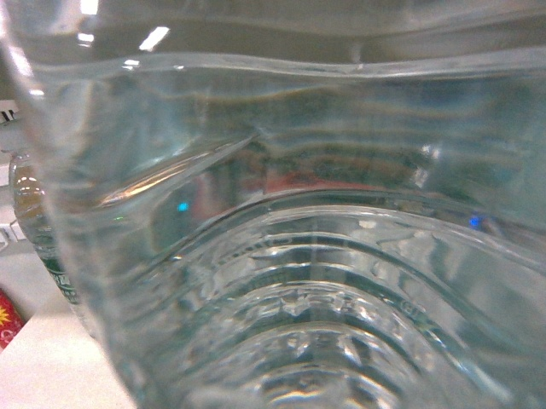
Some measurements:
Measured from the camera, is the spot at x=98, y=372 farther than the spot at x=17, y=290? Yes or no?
no
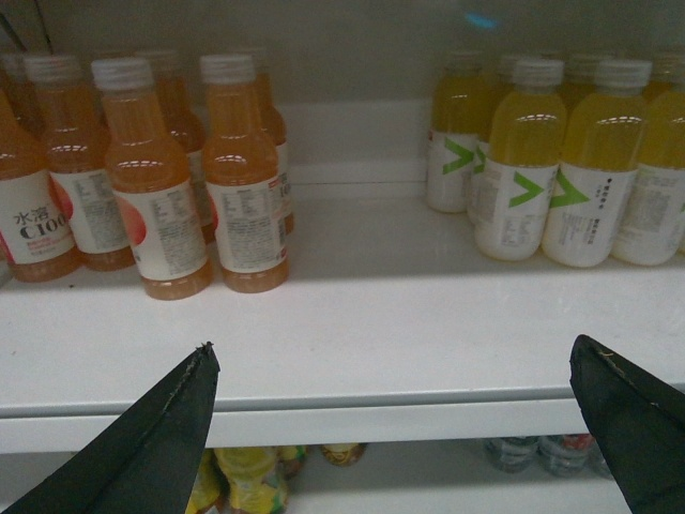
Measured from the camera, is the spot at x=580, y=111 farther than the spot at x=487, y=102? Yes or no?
no
